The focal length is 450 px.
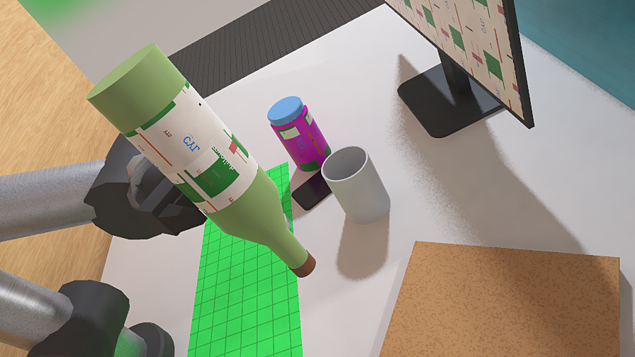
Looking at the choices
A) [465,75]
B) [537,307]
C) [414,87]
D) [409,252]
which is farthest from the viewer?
[414,87]

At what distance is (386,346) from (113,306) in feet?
1.335

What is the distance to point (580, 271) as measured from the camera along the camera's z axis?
522 mm

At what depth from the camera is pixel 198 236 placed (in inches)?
36.65

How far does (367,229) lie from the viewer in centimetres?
74.3

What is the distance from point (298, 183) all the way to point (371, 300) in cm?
33.5

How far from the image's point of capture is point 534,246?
1.956 feet

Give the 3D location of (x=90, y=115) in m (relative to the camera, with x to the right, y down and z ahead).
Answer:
(-0.637, -0.178, 1.258)

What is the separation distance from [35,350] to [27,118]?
623mm

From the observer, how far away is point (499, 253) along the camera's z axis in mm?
582

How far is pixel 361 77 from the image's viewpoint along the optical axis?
1092 millimetres

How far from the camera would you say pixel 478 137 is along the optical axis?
2.557ft

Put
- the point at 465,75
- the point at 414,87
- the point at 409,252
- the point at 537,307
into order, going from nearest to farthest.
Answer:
1. the point at 537,307
2. the point at 409,252
3. the point at 465,75
4. the point at 414,87

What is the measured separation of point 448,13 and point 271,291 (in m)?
0.515

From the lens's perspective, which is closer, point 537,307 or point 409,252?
point 537,307

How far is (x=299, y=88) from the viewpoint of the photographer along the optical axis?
1192 mm

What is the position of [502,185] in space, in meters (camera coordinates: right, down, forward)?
(0.283, 0.011, 0.687)

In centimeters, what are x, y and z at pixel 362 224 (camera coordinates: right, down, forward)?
(7.6, 7.7, 75.5)

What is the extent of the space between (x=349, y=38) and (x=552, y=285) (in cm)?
92.5

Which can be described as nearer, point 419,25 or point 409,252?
point 409,252

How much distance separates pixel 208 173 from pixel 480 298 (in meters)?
0.365

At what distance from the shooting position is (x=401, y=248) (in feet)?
2.256

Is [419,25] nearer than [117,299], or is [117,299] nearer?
[117,299]
